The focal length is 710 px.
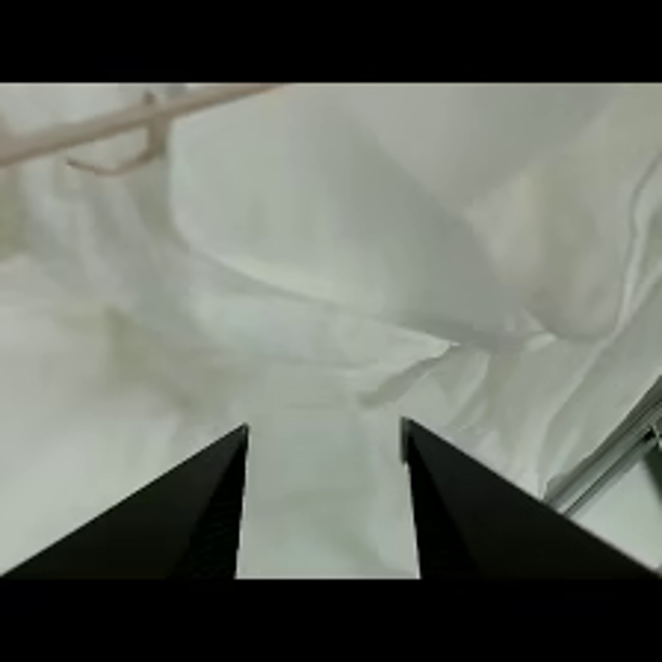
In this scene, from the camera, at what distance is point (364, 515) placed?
42.1 cm

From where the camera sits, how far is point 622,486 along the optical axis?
20.75 inches

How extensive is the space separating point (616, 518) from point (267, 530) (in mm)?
279

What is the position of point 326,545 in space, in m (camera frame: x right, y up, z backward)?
(0.010, -0.119, -0.413)

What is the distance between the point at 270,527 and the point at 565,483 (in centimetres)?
22.8

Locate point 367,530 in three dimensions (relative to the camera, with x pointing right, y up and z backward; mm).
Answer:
(35, -112, -422)

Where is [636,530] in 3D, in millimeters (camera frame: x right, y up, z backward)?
(246, -141, -531)

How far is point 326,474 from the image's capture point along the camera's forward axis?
412mm

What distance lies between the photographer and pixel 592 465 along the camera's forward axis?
1.684ft

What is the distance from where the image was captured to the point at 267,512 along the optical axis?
1.309 ft

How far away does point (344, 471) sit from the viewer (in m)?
0.416

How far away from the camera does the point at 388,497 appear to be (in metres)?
0.427

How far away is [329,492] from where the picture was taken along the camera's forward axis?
41.3cm

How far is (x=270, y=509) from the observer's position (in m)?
0.400
